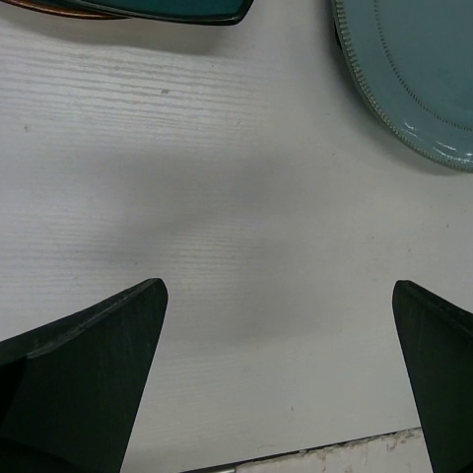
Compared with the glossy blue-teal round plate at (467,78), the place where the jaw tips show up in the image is lower.
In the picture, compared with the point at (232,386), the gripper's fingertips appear higher.
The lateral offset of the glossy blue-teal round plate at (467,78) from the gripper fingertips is 12.3 centimetres right.
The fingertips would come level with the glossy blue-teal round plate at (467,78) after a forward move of 17.0 centimetres.
